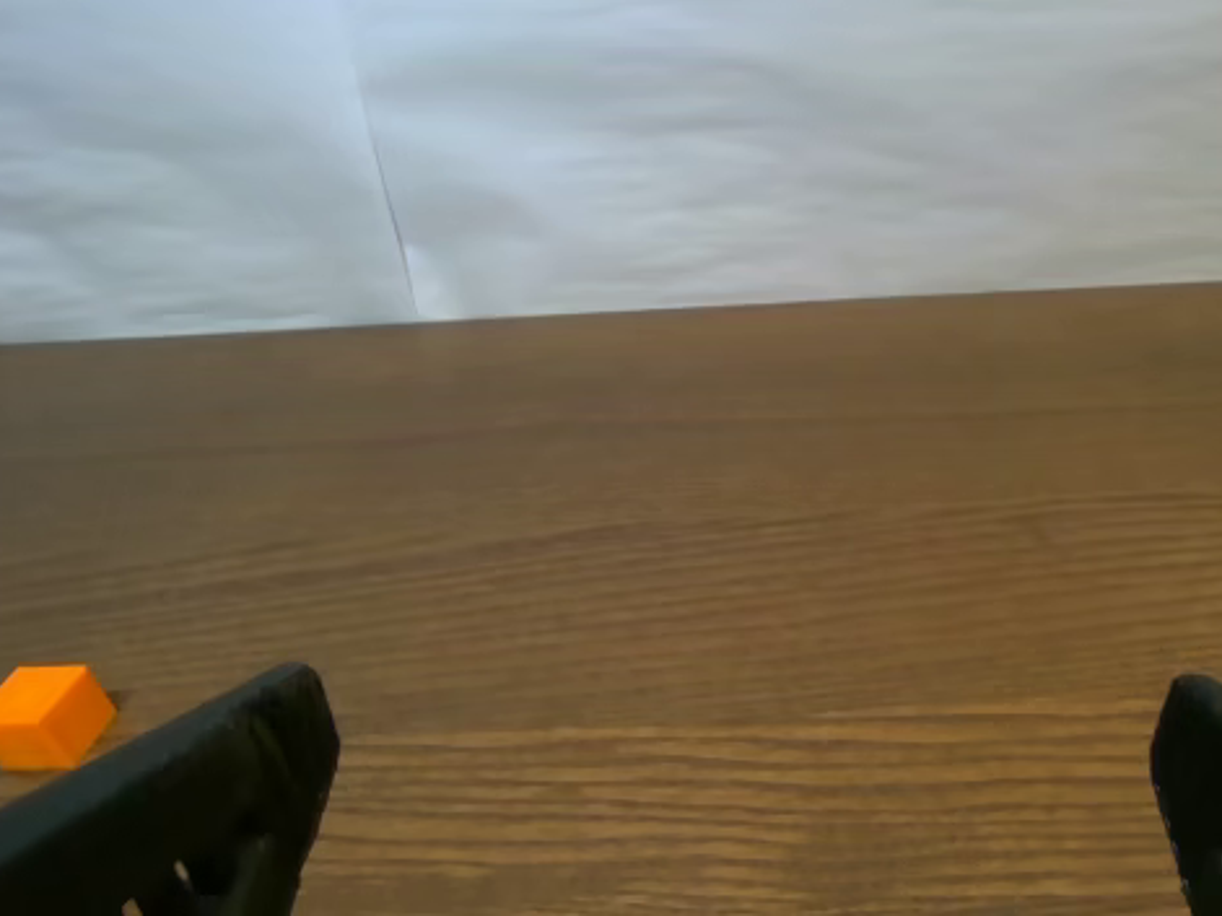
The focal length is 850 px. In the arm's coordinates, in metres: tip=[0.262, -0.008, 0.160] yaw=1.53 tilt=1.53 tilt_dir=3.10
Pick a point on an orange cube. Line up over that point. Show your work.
Orange cube: at (37, 722)
Going straight down, the gripper lands: below the picture
Gap right in the picture ≈ -0.256 m
Gap up in the picture ≈ 0.133 m
Picture right, in the arm's axes = (cos(yaw), sin(yaw)) = (cos(1.53), sin(1.53)) = (0.041, 0.999)
Picture up, in the arm's axes = (-sin(yaw), cos(yaw)) = (-0.999, 0.041)
Move = gap right × picture right + gap up × picture up = -0.256 × (0.041, 0.999) + 0.133 × (-0.999, 0.041) = (-0.143, -0.250) m
Goal = tip + move = (0.262, -0.008) + (-0.143, -0.250) = (0.119, -0.258) m
Distance to move = √((-0.143)² + (-0.250)²) = 0.288 m
Lined up already (within 0.02 m)? 0.288 ≥ 0.02, so no
